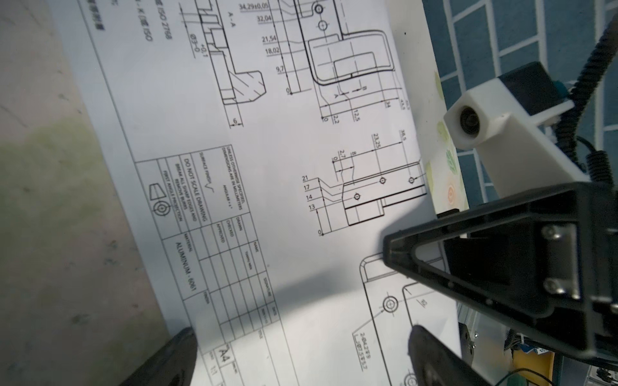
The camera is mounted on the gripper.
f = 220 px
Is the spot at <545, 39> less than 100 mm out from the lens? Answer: Nope.
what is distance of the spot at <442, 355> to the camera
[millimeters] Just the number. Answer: 71
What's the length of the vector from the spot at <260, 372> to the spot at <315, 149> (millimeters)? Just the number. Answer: 108
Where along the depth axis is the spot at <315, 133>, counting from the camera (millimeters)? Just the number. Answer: 116
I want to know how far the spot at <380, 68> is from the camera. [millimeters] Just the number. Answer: 124
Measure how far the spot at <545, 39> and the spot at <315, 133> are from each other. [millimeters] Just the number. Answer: 362
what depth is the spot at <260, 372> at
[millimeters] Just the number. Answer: 105
